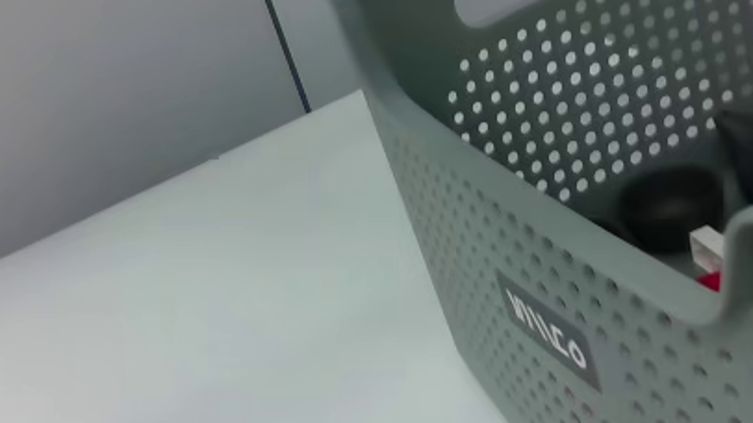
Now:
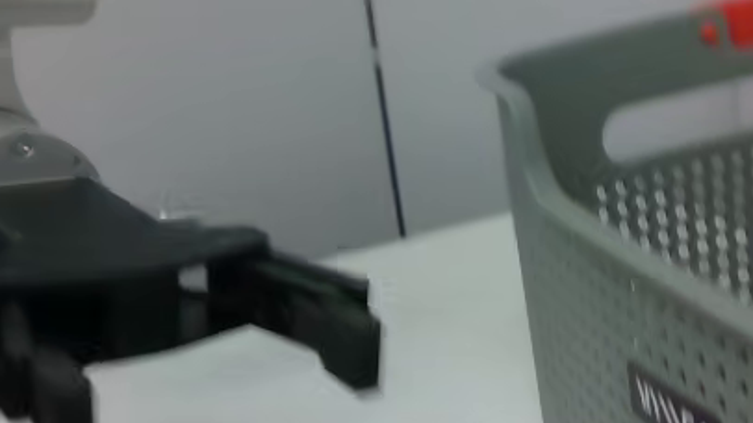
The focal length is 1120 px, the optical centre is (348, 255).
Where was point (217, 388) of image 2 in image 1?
[124, 321]
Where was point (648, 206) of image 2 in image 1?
[517, 68]
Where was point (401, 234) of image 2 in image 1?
[302, 105]
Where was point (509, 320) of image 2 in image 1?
hidden
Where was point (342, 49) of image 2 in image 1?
out of view
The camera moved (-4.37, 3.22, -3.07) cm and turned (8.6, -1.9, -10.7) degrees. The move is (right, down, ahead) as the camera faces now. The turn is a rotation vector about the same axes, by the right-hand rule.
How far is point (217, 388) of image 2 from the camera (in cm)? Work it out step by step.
Same point in image 1: (124, 321)
Lens distortion: small
Corrected for the turn = (124, 321) rotated by (-8.6, 1.9, 10.7) degrees = (134, 450)
Parallax in x = 134 - 217 = -83 px
Pixels from centre = 134 - 348 = -214 px
Depth = (focal length × move right - pixels from centre × move ahead) / parallax = (1120 × (-4.37) - (-214) × (-3.07)) / (-83) = (-4894.4 - 656.98) / (-83) = -5551.38 / (-83) = 66.9 cm
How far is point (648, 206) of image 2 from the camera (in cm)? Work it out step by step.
Same point in image 1: (517, 68)
Lens distortion: small
Corrected for the turn = (517, 68) rotated by (-8.6, 1.9, 10.7) degrees = (569, 274)
Parallax in x = 569 - 648 = -79 px
Pixels from centre = 569 - 348 = 221 px
Depth = (focal length × move right - pixels from centre × move ahead) / parallax = (1120 × (-4.37) - 221 × (-3.07)) / (-79) = (-4894.4 - (-678.47)) / (-79) = -4215.93 / (-79) = 53.4 cm
